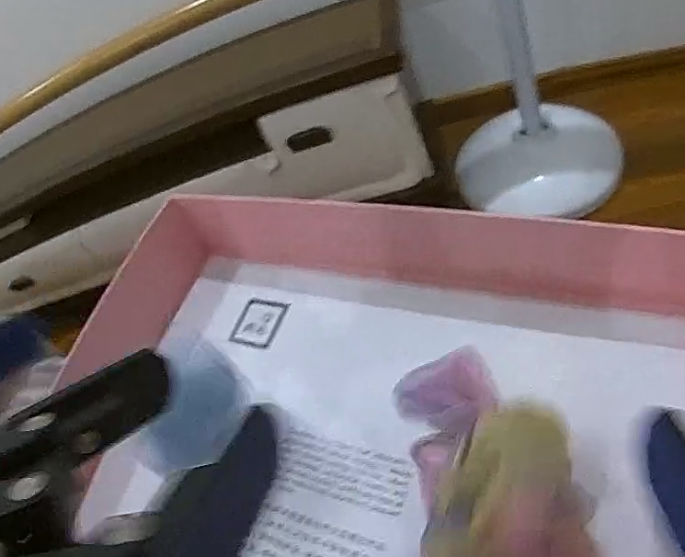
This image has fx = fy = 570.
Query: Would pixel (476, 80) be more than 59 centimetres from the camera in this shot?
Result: Yes.
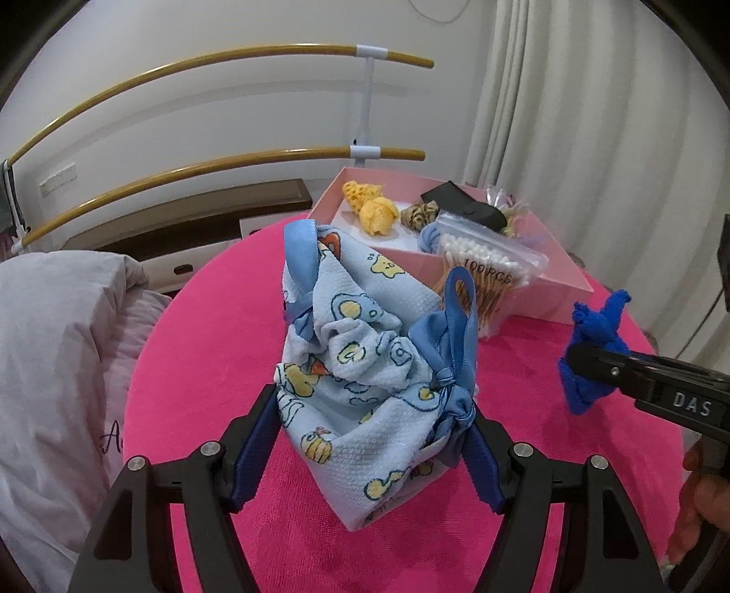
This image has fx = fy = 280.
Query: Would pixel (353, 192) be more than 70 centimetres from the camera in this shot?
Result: No.
